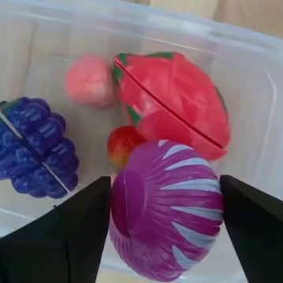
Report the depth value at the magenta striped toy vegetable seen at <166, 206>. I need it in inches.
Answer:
It's roughly 3.5 in from the lens.
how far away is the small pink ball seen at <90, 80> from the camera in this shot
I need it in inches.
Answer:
Estimated at 5.3 in.
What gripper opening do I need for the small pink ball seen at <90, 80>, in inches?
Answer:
Looks like 1.0 in.
